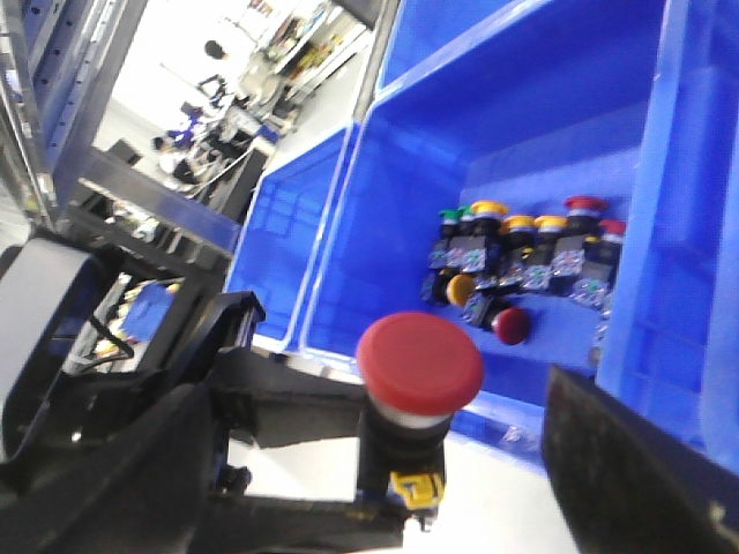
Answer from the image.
The image puts the point at x=119, y=513 at a depth of 0.078 meters.
The image puts the point at x=686, y=371 at a depth of 0.306 meters.
The image puts the point at x=647, y=458 at a depth of 0.080 meters.
The image puts the point at x=530, y=134 at a depth of 0.644 meters.
